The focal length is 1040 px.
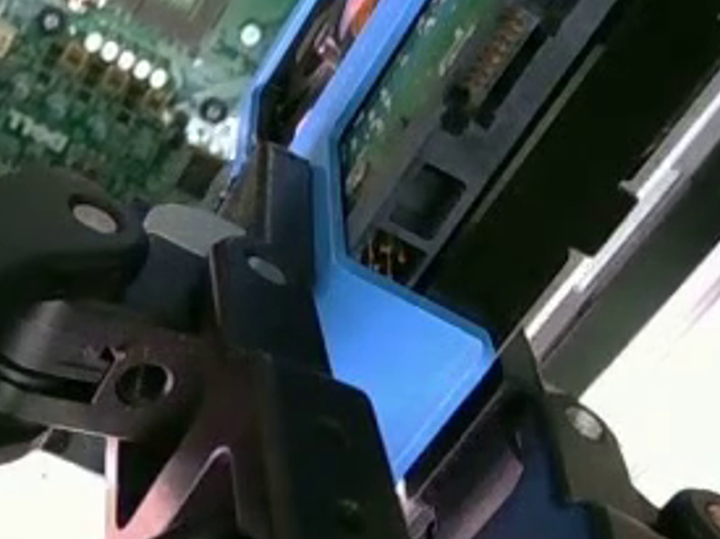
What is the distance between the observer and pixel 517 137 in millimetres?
132

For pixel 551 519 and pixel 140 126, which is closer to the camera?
pixel 551 519

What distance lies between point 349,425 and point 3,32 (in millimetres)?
362

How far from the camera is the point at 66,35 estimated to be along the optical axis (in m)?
0.419

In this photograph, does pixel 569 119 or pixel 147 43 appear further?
pixel 147 43

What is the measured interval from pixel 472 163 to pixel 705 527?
5.2cm

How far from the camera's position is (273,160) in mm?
152

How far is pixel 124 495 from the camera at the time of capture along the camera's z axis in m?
0.105

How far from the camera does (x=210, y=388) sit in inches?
3.94

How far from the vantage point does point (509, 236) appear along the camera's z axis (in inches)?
5.41

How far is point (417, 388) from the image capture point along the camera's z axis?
13.6cm

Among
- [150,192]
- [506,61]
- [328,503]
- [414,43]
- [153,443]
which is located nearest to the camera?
[328,503]

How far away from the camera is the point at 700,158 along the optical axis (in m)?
0.295

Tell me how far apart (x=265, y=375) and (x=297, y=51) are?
0.145 m

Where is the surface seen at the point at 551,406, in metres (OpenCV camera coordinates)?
(0.023, 0.017, 0.127)

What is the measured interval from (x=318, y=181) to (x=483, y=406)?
0.041 m

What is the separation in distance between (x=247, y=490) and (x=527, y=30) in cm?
7.1

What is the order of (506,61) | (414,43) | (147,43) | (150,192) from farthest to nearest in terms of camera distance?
(150,192), (147,43), (414,43), (506,61)

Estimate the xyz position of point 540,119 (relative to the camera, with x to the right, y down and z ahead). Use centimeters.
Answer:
(2.2, -1.9, 13.1)

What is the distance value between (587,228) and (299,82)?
92mm

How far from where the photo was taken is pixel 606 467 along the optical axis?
0.392 feet

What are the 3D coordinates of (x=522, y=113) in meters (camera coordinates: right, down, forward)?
(0.020, -0.019, 0.131)

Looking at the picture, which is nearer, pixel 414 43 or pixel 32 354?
pixel 32 354
